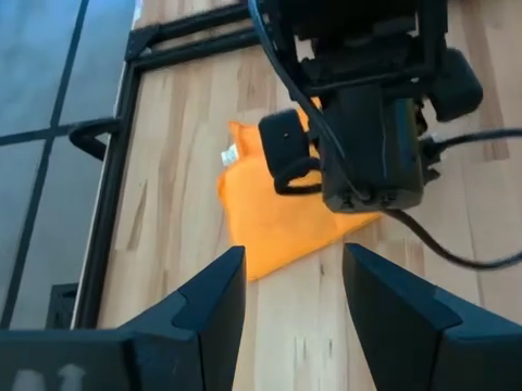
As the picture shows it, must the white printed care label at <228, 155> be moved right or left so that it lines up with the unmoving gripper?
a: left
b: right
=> b
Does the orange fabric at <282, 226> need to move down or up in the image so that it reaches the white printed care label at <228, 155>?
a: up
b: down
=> a
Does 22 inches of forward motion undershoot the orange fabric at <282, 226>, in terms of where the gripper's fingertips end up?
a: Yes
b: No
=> b
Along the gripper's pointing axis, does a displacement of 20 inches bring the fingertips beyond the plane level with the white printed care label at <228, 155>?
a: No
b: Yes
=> b
